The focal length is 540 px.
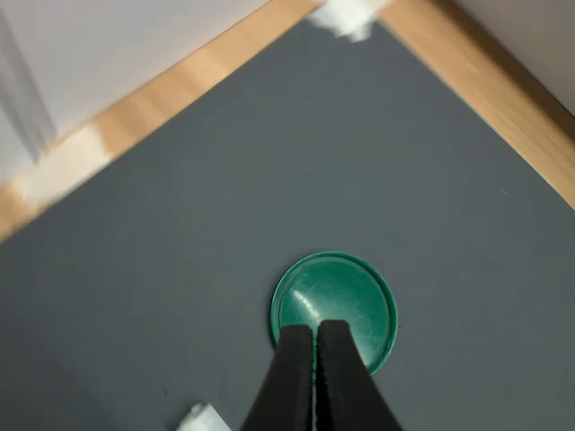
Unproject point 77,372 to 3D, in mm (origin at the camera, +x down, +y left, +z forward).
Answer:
(92, 122, 320)

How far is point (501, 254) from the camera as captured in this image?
405 millimetres

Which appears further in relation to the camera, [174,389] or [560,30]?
[560,30]

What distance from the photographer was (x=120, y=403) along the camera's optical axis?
0.320 meters

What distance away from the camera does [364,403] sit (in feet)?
0.439

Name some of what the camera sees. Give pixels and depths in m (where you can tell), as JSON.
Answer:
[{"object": "lid", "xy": [341, 285], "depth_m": 0.367}, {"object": "terminal", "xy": [202, 418]}]

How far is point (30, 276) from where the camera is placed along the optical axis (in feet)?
1.081

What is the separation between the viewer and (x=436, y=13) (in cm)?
45.8

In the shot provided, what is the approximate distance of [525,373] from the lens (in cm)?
38.3

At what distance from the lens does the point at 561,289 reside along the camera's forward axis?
1.337ft

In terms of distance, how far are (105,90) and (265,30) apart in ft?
0.433

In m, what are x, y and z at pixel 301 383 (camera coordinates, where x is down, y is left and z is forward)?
(0.042, -0.004, 0.136)

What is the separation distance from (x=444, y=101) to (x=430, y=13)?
0.081 m

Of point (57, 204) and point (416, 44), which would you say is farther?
point (416, 44)

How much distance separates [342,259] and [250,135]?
0.110m

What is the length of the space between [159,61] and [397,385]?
271 millimetres

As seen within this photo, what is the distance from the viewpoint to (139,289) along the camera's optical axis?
0.341m
